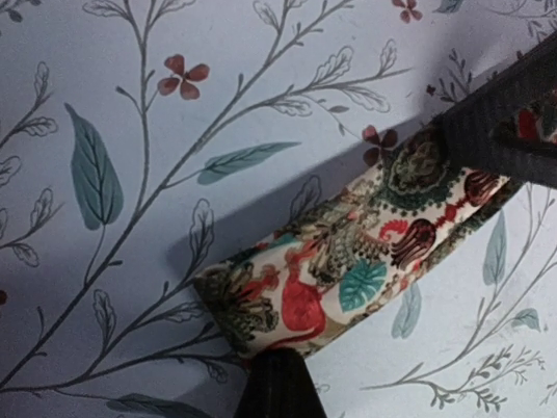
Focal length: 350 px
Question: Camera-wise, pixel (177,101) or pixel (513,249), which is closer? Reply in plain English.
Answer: It's pixel (177,101).

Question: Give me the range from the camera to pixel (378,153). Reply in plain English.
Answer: Maybe 4in.

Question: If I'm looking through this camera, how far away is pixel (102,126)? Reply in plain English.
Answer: Approximately 3in.

